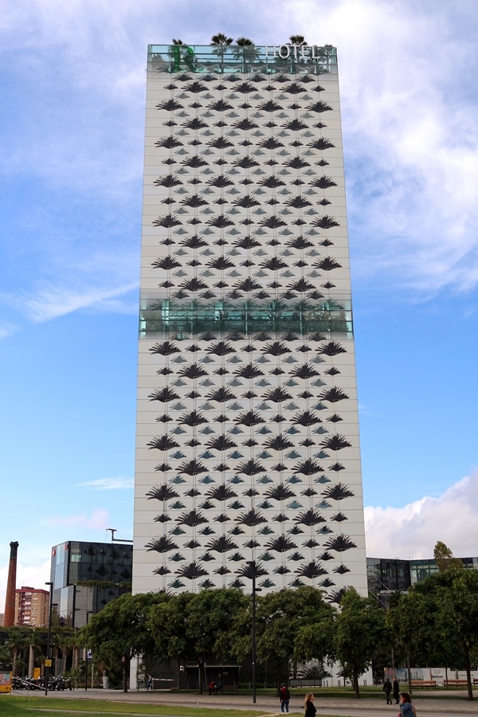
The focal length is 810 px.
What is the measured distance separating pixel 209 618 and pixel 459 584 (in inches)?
892

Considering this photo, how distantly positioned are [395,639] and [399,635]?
232cm

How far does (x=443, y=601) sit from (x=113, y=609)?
3235 centimetres

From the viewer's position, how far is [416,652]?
53.9 meters

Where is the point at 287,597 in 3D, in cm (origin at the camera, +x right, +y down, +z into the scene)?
(384, 1874, 6312)

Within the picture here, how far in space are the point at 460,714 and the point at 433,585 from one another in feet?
43.4

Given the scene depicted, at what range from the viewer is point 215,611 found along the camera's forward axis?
213 ft

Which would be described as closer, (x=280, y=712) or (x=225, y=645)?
(x=280, y=712)

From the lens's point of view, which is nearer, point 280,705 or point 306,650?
point 280,705

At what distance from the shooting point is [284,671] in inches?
2522

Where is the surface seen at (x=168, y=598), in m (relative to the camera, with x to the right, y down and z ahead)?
(-6.34, 21.60, 72.50)

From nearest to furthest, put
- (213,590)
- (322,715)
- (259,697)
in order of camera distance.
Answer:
(322,715) → (259,697) → (213,590)

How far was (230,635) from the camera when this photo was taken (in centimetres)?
6228

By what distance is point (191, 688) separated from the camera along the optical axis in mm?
74938

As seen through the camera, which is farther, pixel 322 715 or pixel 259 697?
pixel 259 697

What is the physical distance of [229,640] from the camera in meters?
62.5

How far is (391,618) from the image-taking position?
5156 centimetres

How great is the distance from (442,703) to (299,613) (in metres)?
15.1

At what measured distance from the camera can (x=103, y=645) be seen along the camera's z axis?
6869 centimetres

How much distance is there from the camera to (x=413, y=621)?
5025 centimetres

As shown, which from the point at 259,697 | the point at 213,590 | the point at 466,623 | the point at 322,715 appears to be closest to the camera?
the point at 322,715

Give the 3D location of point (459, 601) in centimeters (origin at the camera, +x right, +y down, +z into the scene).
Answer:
(1355, 1497, 4959)

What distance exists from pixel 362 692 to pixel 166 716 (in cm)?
2951
